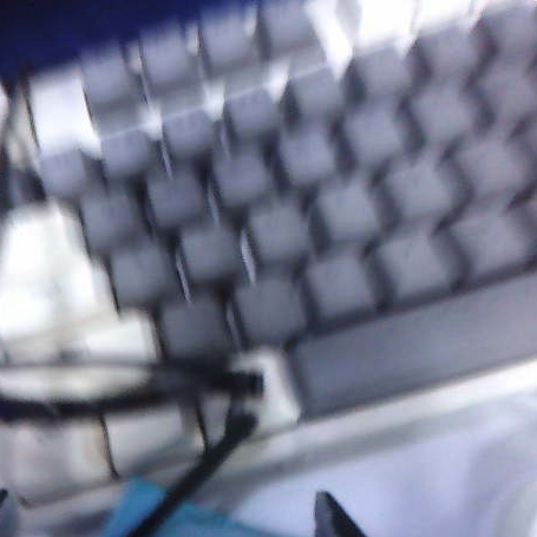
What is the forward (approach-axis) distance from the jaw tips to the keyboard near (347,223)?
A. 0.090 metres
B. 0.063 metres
B

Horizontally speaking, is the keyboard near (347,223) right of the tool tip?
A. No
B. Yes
B

